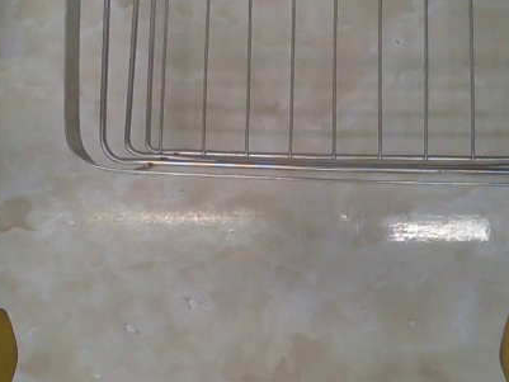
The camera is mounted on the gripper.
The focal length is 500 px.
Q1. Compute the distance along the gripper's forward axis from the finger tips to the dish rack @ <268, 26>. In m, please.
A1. 0.306

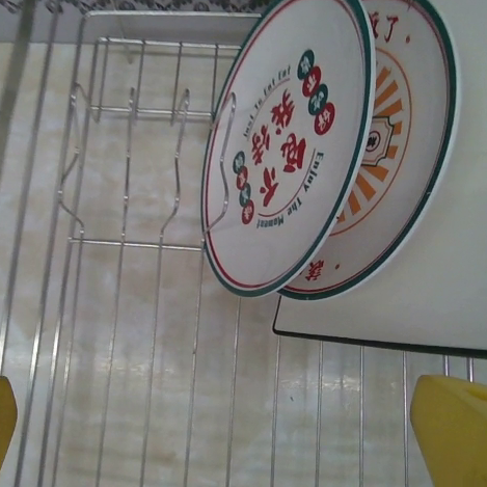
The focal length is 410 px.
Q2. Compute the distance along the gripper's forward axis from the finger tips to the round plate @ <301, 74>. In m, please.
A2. 0.179

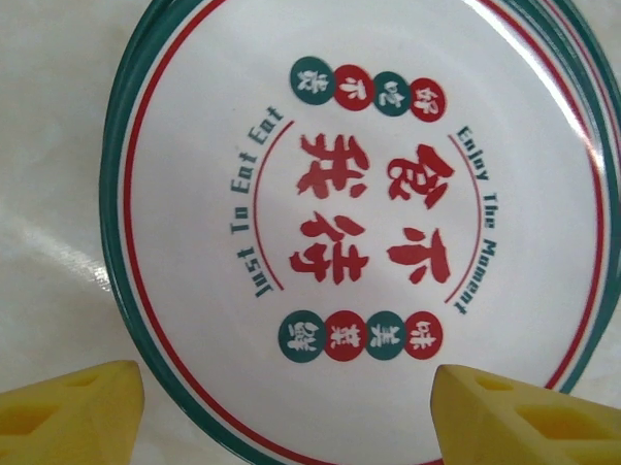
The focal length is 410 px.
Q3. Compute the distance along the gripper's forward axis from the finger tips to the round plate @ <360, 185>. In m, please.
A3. 0.063

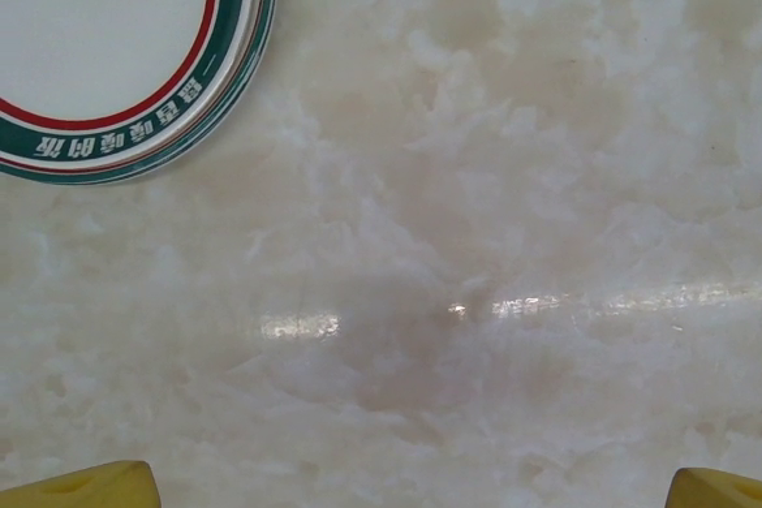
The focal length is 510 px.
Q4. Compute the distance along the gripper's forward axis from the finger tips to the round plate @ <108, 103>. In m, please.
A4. 0.200

